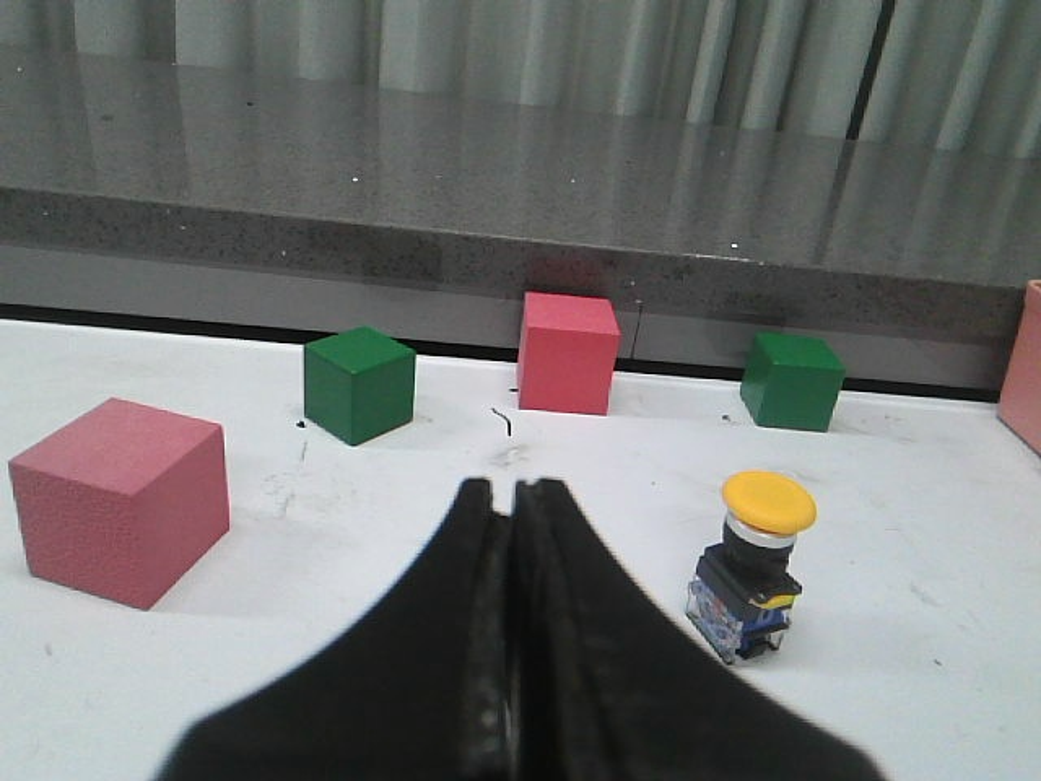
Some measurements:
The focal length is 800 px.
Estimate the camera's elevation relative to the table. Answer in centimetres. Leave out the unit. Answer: 25.9
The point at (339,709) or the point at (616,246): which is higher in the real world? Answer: point at (339,709)
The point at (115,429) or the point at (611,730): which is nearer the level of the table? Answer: point at (115,429)
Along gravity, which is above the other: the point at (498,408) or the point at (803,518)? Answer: point at (803,518)
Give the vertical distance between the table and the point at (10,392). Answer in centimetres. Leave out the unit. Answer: 0.0
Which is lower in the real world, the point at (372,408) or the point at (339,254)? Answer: point at (372,408)
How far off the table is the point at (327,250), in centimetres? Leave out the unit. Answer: 7.2
